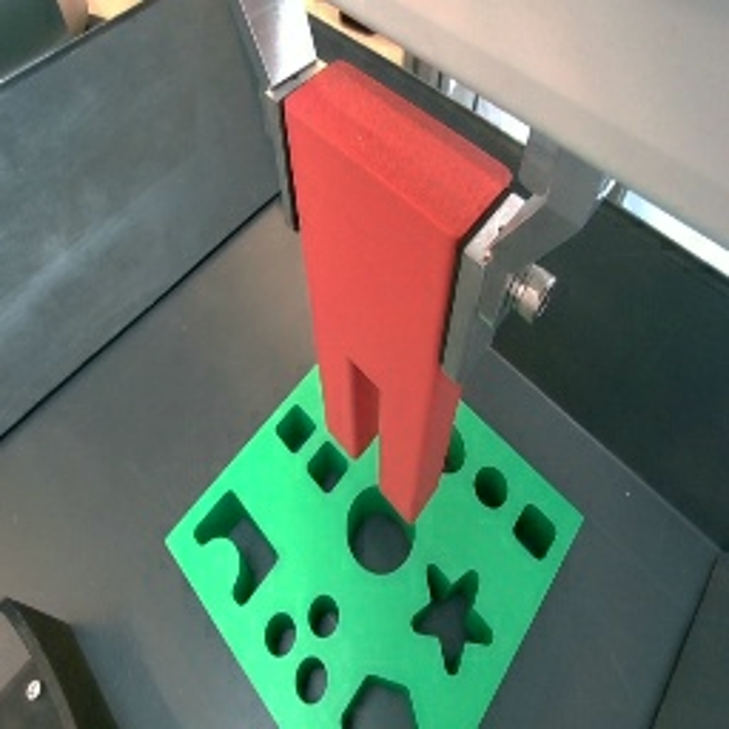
Question: please estimate depth for the surface at (249, 402)
Answer: About 44.3cm

Question: please estimate depth for the surface at (203, 402)
Answer: About 44.4cm

Question: please estimate depth for the surface at (422, 308)
Answer: About 12.6cm

Question: please estimate depth for the surface at (522, 402)
Answer: About 43.2cm

Question: please estimate depth for the surface at (528, 670)
Answer: About 33.5cm

